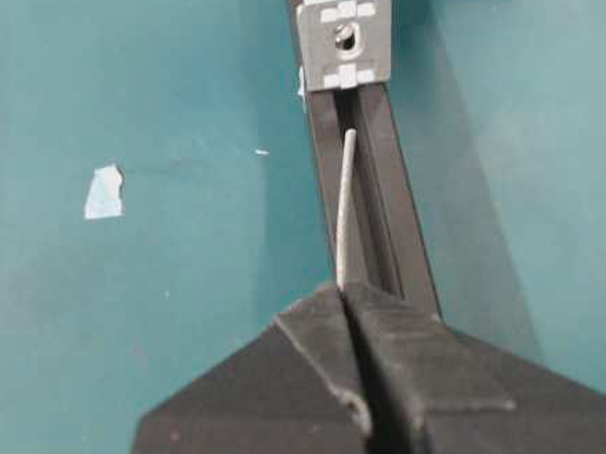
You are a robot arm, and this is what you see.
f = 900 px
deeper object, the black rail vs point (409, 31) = point (409, 31)
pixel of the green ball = no green ball in view
